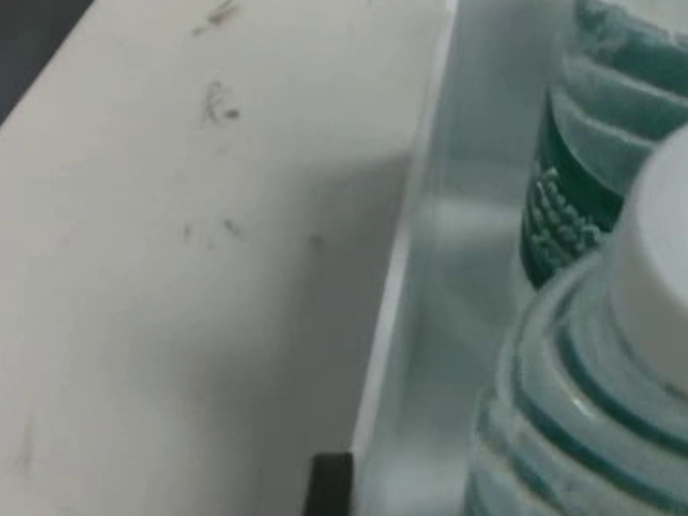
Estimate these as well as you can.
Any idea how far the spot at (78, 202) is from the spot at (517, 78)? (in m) 0.139 metres
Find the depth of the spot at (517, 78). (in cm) 31.1 centimetres
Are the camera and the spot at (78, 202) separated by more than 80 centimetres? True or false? false
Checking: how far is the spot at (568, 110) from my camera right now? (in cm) 23.3 centimetres
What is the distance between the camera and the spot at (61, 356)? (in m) 0.328 metres
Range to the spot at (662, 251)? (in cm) 12.6 centimetres
